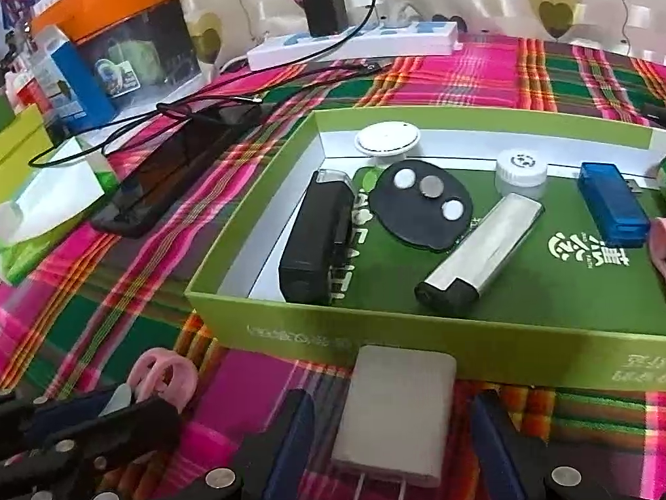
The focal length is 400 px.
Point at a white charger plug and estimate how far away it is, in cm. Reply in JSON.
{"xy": [394, 415], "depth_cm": 11.6}
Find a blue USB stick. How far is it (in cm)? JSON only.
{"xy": [615, 203], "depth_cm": 16.8}
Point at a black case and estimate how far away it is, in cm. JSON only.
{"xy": [313, 234], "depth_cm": 15.6}
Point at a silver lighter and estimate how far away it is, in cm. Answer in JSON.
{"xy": [484, 251], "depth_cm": 16.3}
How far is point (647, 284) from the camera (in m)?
0.154
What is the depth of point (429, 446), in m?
0.109
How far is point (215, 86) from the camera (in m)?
0.415
